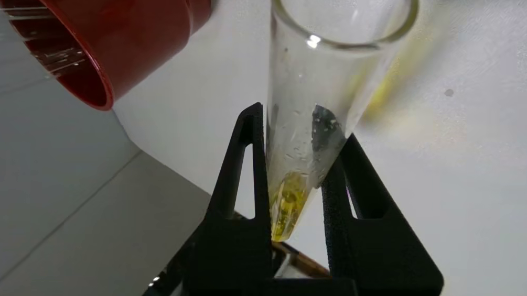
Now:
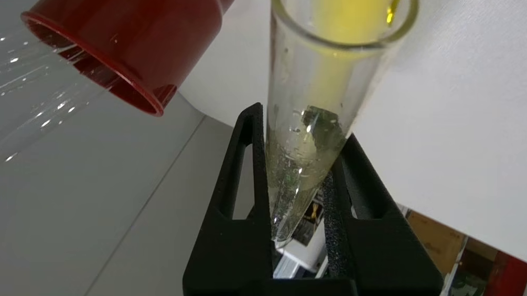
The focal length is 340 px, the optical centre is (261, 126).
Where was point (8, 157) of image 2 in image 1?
out of view
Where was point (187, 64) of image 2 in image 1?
[149, 65]
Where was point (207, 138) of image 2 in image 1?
[136, 176]
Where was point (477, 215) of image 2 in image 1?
hidden
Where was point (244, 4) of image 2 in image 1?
[210, 34]
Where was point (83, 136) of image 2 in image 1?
out of view
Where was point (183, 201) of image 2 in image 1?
[92, 241]
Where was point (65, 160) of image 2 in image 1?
out of view
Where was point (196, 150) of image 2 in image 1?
[122, 187]
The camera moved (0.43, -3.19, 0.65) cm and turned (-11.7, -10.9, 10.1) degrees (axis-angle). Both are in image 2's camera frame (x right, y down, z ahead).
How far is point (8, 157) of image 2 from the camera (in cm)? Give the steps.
Same point in image 1: out of view, so can't triangulate
Depth ~ 34.8 cm
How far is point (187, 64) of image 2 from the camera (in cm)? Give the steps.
Same point in image 1: (149, 65)
Lens distortion: small
Corrected for the turn = (149, 65) rotated by (11.7, 10.9, -10.1) degrees = (198, 10)
Shift in y = 10 - 64 = -54 px
Pixels from centre = 10 - 126 = -116 px
Depth = (focal length * move down - pixels from centre * move ahead) / shift = (340 * (-3.19) - (-116) * 0.65) / (-54) = (-1084.6 - (-75.4)) / (-54) = -1009.2 / (-54) = 18.7 cm
